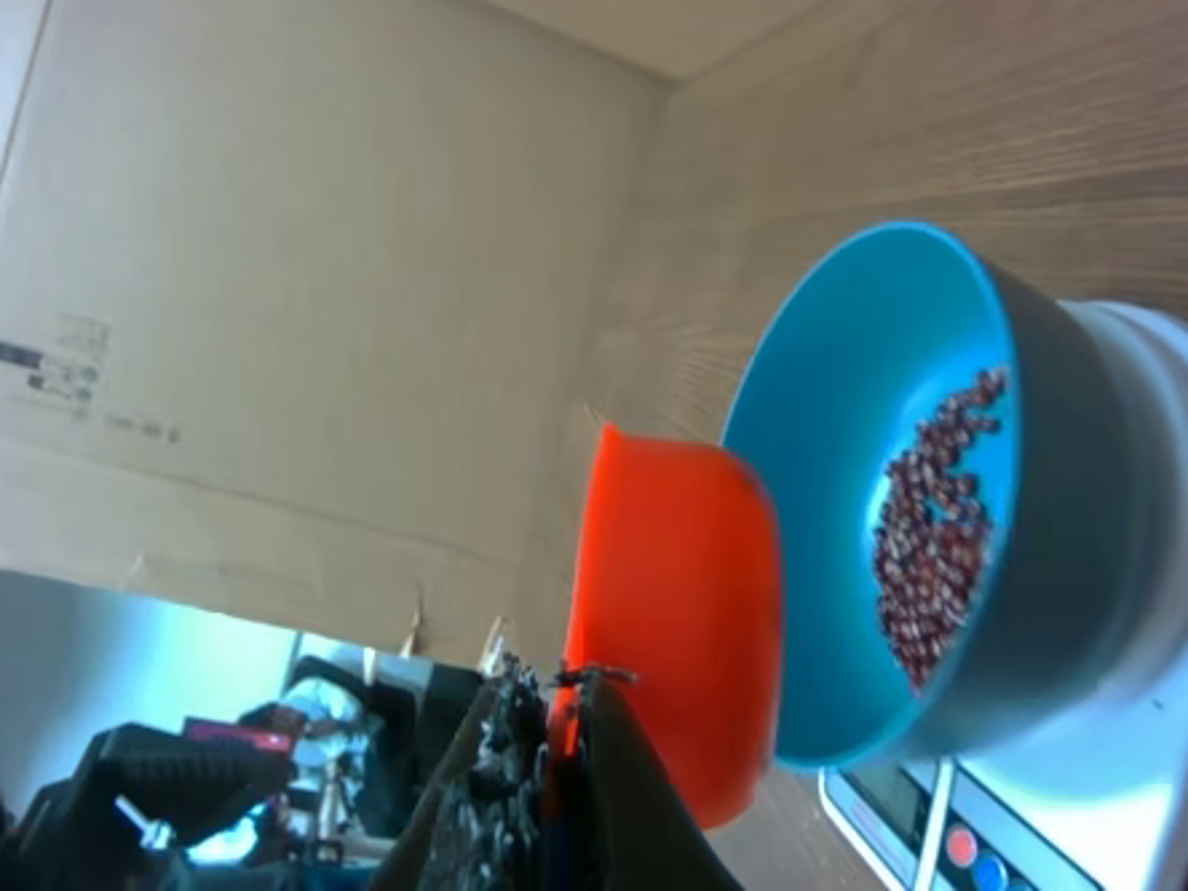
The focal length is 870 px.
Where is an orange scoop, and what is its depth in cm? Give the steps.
Position in the image: (675, 595)
Opposite edges: (571, 617), (779, 639)
Span in the image = √((779 - 571)² + (639 - 617)²) = 209 px
Real span ≈ 3.0 cm
Distance = focal length · real span / span in the image = 870 · 3.0 / 209 = 12.5 cm
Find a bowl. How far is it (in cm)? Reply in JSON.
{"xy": [908, 314], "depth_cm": 30.2}
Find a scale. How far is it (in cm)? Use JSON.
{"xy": [1074, 809], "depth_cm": 24.6}
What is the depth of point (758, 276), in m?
0.62
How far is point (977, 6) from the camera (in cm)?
44.0
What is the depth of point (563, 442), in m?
1.05
